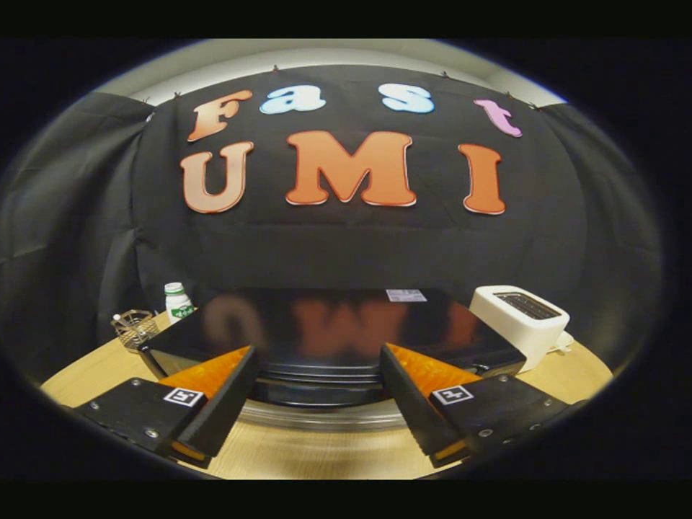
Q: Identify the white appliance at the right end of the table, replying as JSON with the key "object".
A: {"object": "toaster"}
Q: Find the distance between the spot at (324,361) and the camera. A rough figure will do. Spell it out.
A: sixteen centimetres
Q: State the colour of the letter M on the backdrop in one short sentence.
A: The letter M is orange.
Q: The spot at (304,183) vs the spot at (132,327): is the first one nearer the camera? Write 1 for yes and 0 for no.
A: 0
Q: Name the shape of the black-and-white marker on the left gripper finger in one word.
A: Square
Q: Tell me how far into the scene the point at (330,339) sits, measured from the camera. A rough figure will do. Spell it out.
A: nineteen centimetres
